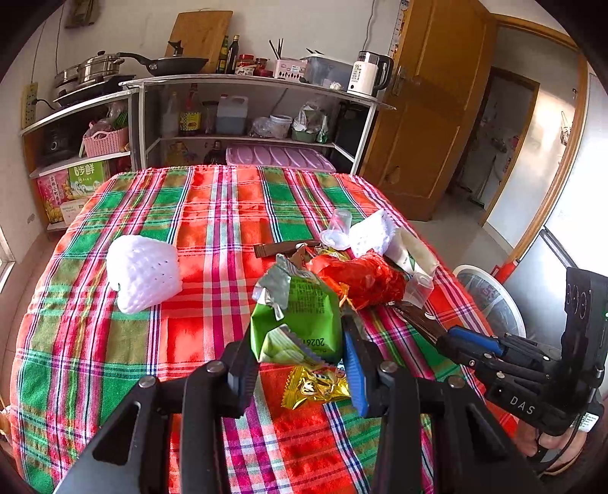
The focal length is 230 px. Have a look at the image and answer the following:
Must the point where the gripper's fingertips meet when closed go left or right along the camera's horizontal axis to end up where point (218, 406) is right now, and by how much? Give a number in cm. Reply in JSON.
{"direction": "left", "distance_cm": 2.6}

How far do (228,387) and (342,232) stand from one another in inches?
9.99

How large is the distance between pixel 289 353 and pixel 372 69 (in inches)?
43.15

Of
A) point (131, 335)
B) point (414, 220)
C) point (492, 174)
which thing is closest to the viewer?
point (131, 335)

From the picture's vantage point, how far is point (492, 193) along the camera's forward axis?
101.58 inches

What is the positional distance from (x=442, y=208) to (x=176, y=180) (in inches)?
94.41

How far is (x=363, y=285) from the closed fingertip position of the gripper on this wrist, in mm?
80

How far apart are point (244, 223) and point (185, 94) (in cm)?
105.1

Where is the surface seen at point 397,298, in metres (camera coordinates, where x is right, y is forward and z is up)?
(0.098, 0.222, -0.037)

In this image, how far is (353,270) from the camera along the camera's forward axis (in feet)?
0.619

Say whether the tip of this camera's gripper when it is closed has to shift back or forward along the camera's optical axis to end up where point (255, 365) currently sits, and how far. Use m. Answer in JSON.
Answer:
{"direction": "back", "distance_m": 0.043}

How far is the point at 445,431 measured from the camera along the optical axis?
4.5 cm

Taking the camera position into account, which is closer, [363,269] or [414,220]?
[363,269]

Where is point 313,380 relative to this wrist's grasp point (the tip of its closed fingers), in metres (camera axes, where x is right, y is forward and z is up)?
(0.009, 0.019, -0.049)

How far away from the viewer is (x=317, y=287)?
0.355ft

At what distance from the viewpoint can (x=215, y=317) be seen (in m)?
0.190

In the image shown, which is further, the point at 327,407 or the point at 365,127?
the point at 365,127

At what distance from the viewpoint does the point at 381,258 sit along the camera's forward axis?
210mm

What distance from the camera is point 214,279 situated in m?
0.221

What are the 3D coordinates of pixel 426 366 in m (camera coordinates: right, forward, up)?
(0.124, 0.191, -0.104)

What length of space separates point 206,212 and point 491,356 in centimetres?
35.2

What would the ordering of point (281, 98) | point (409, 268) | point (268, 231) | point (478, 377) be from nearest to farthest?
point (478, 377), point (409, 268), point (268, 231), point (281, 98)

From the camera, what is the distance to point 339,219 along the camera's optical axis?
0.290 metres

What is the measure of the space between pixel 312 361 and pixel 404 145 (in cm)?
141.4

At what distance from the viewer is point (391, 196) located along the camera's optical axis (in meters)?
1.387

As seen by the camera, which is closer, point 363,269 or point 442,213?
point 363,269

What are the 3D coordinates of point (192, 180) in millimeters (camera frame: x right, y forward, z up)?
(-189, 361, 142)
